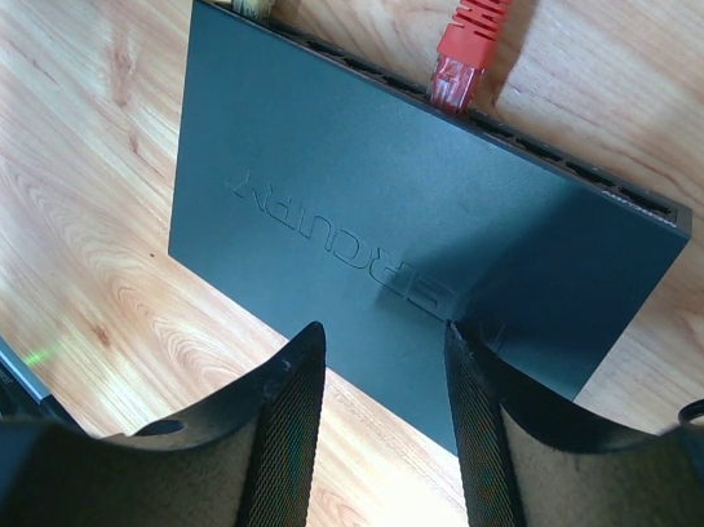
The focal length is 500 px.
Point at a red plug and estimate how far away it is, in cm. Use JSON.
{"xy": [468, 43], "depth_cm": 12.6}
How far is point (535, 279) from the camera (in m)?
0.131
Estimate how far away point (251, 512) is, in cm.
6.9
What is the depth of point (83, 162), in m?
0.258
